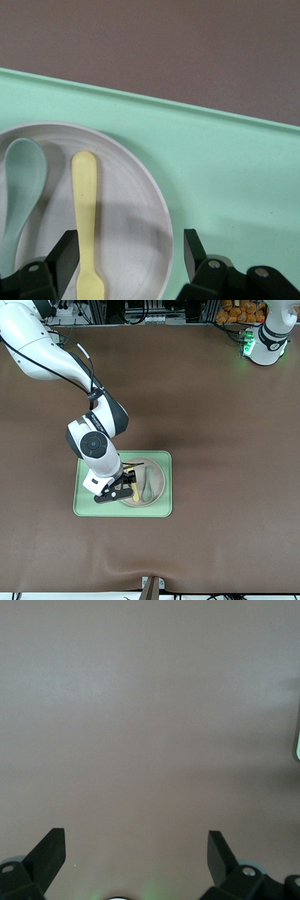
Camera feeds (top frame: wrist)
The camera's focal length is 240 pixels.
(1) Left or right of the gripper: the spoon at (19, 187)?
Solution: left
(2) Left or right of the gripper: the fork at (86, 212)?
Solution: left
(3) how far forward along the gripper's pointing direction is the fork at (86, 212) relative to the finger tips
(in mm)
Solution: 45
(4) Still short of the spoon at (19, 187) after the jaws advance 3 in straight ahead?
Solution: no
